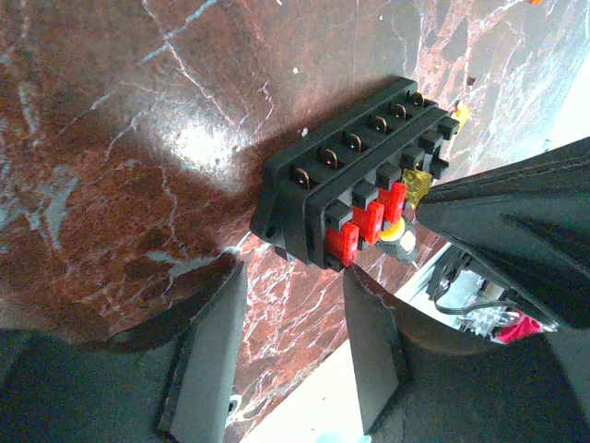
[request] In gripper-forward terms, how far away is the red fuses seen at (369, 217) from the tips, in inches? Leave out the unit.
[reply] 0.3
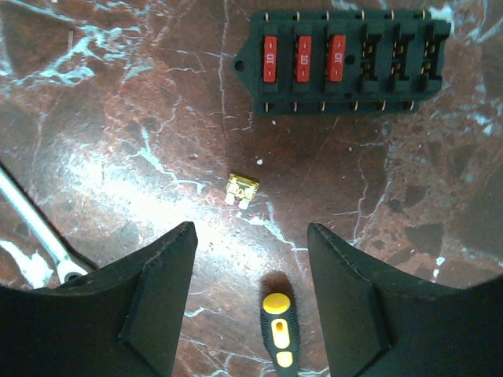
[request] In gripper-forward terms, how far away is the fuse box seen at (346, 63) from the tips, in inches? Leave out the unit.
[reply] 2.3
